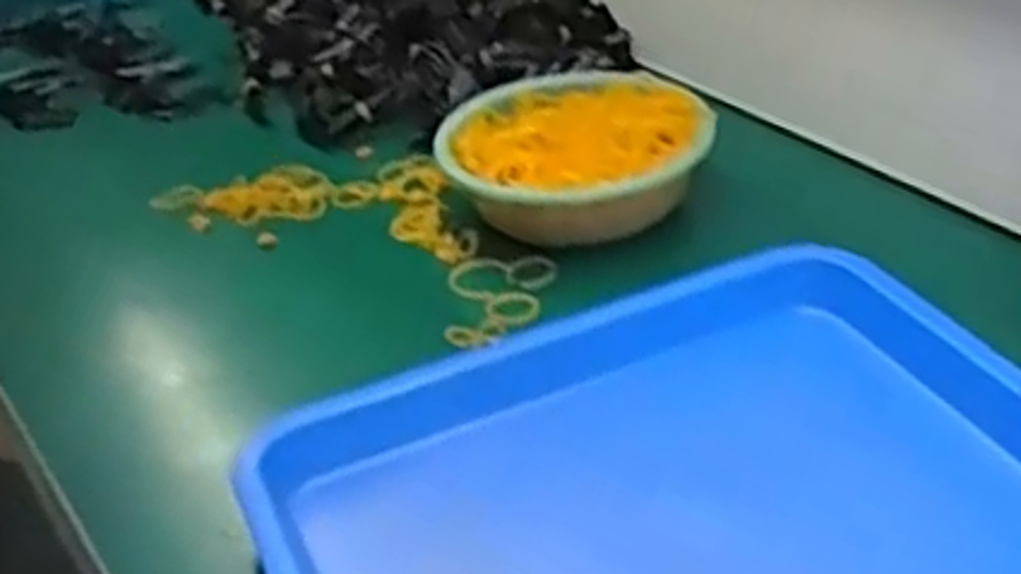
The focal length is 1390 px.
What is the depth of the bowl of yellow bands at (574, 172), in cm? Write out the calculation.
Opposite edges: (432, 156), (715, 128)
Actual size ≈ 20.4 cm
Apparent size = √((715 − 432)² + (156 − 128)²) = 284 px
Depth = focal length × actual size / apparent size = 1390 × 20.4 / 284 = 99.8 cm
